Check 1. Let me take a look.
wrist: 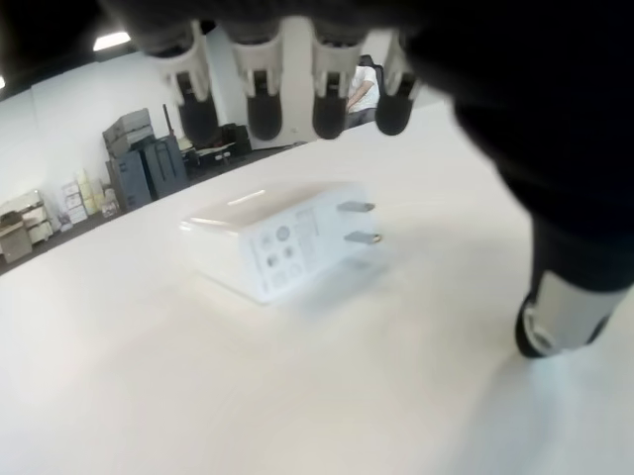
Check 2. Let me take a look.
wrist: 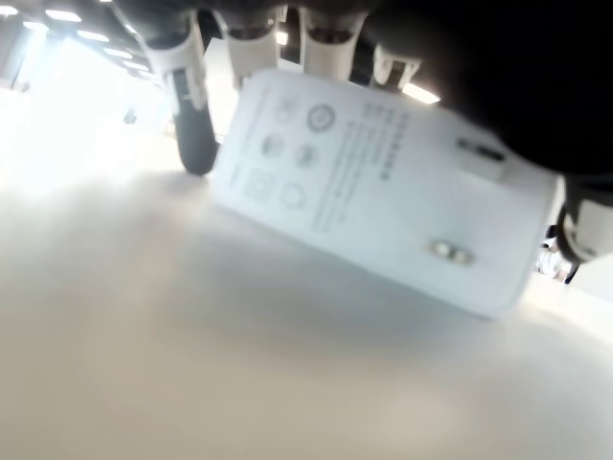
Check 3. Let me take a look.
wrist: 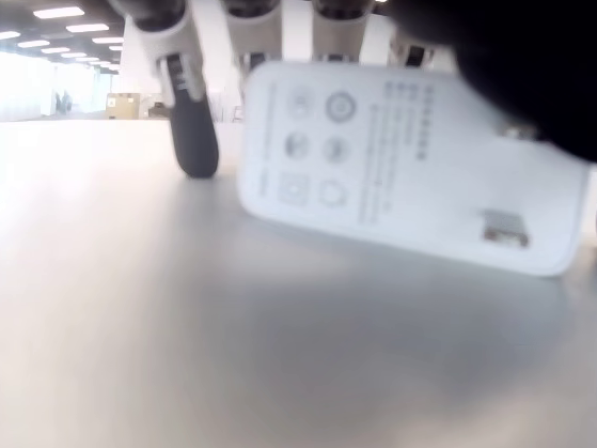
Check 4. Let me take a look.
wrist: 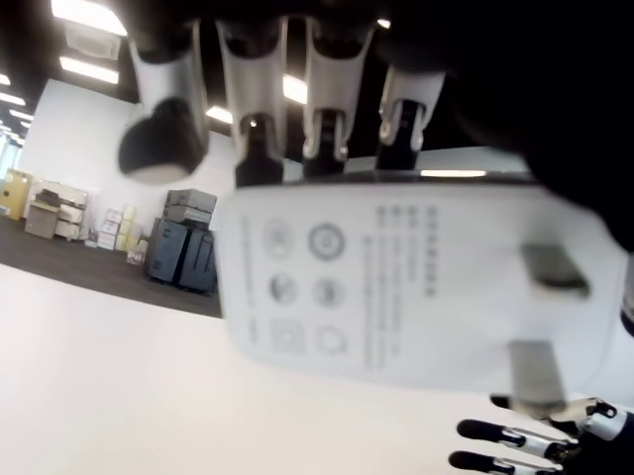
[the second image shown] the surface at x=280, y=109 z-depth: 9cm.
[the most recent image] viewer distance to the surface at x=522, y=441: 19cm.
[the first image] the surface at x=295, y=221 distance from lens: 15cm.
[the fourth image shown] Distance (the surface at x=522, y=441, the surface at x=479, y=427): 3cm.
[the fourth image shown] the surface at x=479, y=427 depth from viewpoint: 20cm.
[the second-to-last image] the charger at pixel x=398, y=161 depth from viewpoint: 9cm.
